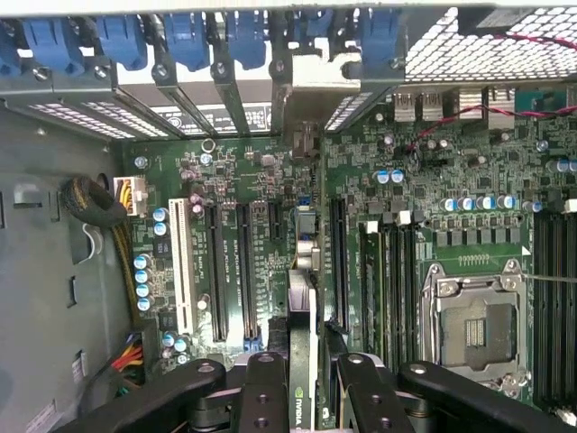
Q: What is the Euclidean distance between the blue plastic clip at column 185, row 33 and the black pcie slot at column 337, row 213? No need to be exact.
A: about 15 cm
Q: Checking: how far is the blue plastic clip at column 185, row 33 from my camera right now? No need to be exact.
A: about 11 cm
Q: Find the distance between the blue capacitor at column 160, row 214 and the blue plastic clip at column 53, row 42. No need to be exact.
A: about 13 cm
